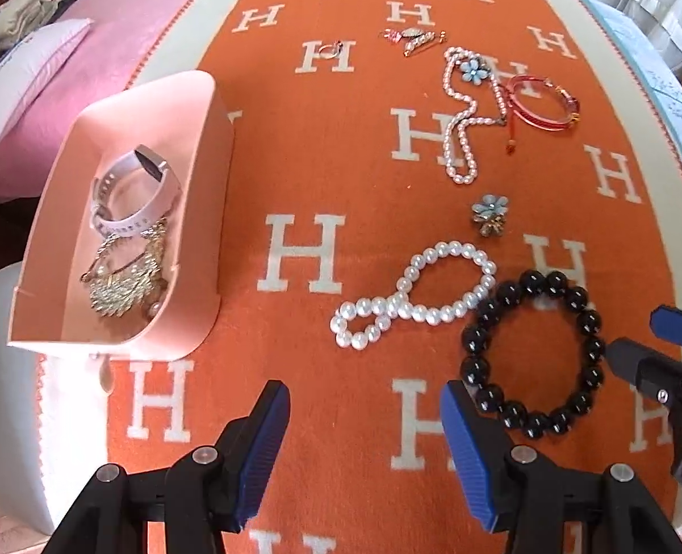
Of the point at 181,78 and the orange blanket at 364,446, the one nearer the lens is the orange blanket at 364,446.
Of the point at 312,248 and the point at 309,462, the one nearer the lens is the point at 309,462.
Of the point at 555,302 and the point at 177,124, the one nearer the lens is the point at 555,302.
The real-world distance between the orange blanket at 364,446 and the point at 177,124 is approximately 9.3 inches.
In the real scene, the point at 309,462 and the point at 352,314 are separated by 3.0 inches, point to point.
Along the camera's viewing axis, the point at 352,314 is 6.7 inches out.
As far as I can tell, the point at 216,155 is 7.2 inches from the camera.
